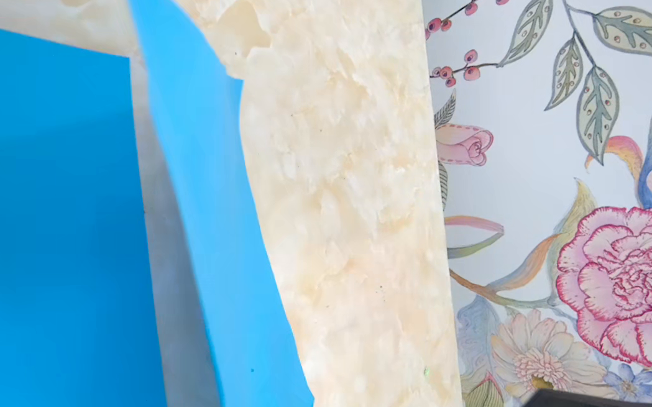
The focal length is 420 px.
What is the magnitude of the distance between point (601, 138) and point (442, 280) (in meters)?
0.211

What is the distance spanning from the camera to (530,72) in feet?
1.758

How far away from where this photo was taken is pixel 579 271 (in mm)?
514

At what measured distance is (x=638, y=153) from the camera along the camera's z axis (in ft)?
1.602

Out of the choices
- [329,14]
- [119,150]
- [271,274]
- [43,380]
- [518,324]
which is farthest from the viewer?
[518,324]

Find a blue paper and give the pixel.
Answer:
(213, 218)

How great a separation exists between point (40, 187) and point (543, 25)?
21.15 inches

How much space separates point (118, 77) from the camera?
0.582 ft

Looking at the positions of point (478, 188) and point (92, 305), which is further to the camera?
point (478, 188)

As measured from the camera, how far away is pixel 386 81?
406 millimetres

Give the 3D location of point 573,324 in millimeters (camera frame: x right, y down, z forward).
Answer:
(273, 132, 518)

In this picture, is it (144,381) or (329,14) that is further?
(329,14)

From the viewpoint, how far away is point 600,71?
1.651ft

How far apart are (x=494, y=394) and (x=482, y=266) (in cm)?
15.8

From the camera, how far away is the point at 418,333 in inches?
16.18

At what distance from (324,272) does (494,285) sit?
0.342 metres

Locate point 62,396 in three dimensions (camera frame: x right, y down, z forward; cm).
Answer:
(-10.0, 6.8, 13.7)

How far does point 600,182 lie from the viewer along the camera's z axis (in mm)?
504
